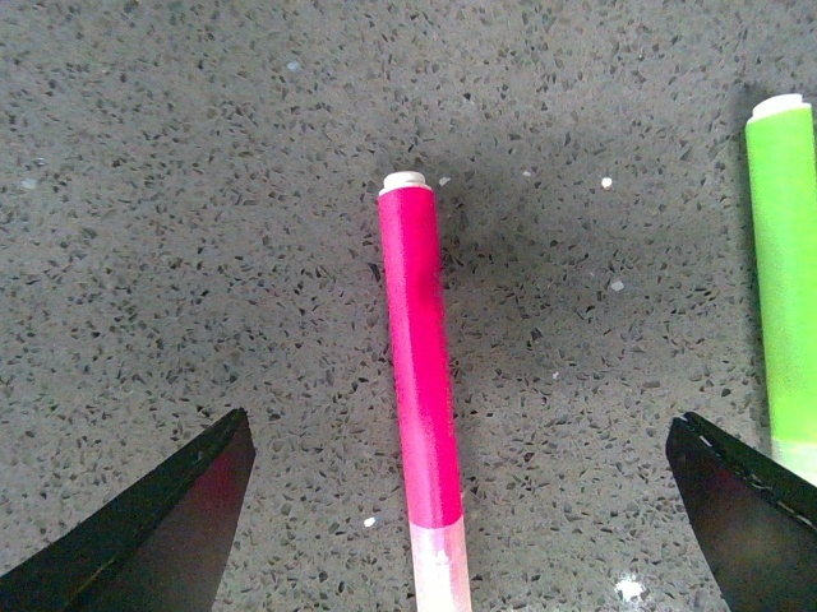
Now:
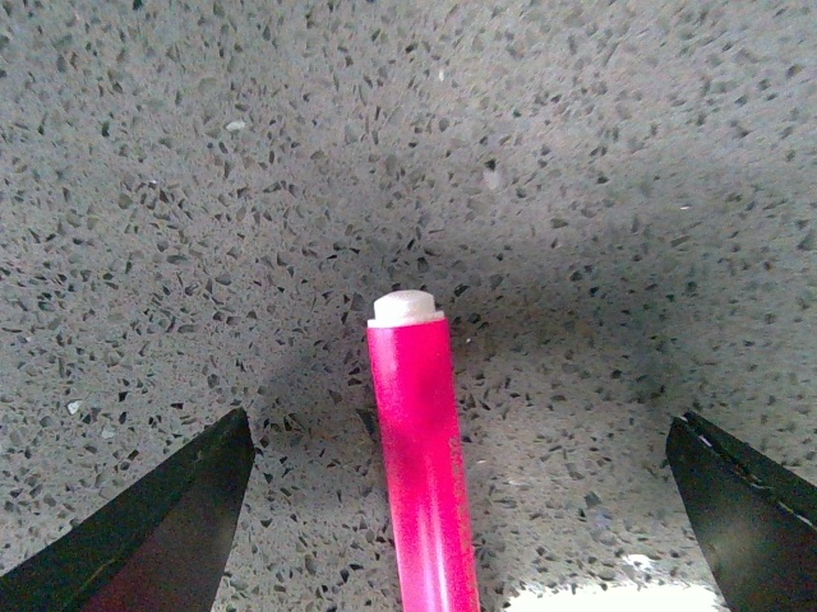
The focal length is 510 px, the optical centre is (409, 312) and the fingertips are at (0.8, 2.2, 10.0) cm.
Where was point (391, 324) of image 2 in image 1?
[396, 188]
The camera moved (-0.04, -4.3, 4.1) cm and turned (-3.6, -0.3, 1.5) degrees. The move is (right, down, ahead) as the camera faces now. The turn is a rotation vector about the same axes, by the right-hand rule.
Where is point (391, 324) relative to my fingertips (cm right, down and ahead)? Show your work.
Same point in image 1: (396, 188)
Lens distortion: small
Corrected for the turn = (396, 188) rotated by (3.6, 0.3, -1.5) degrees = (395, 154)
Disparity in y = 154 - 324 = -170 px
Pixels from centre = 154 - 312 = -158 px
Depth = (focal length * move down - pixels from centre * move ahead) / disparity = (510 * (-4.3) - (-158) * 4.1) / (-170) = (-2193 - (-647.8)) / (-170) = -1545.2 / (-170) = 9.1 cm
Right of the camera = (x - centre x) * depth / focal length = (391 - 409) * 9.1 / 510 = -0.3 cm
Down from the camera = (y - centre y) * depth / focal length = (324 - 312) * 9.1 / 510 = 0.2 cm
From the fingertips = (right, down, depth) - fingertips = (-0.3, 0.2, 9.1) - (0.8, 2.2, 10.0) = (-1.1, -2.0, -0.9) cm
Would the fingertips close on that exact spot? no
